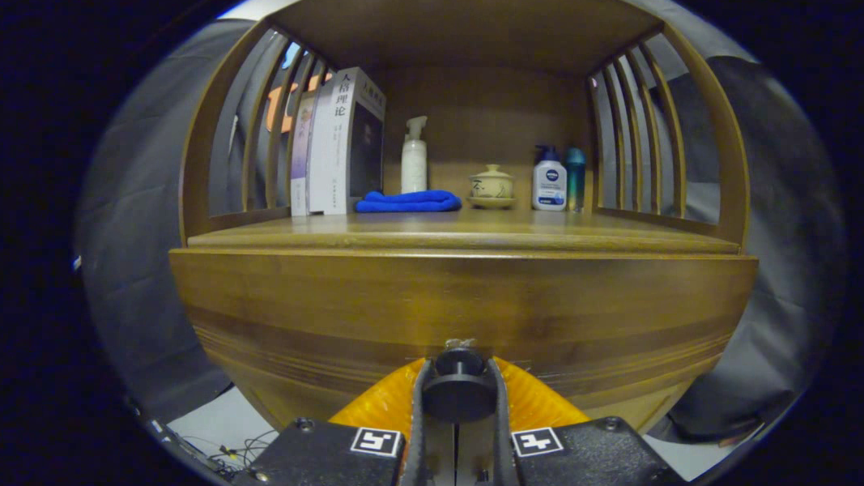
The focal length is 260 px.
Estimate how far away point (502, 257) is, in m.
0.129
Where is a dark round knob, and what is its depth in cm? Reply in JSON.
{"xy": [457, 386], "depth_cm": 9.8}
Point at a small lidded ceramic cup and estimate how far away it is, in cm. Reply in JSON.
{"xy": [491, 184], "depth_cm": 39.4}
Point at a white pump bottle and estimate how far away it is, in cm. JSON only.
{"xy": [414, 159], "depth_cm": 41.2}
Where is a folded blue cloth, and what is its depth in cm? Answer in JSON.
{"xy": [408, 202], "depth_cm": 33.6}
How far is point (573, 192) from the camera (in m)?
0.452
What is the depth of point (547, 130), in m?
0.435
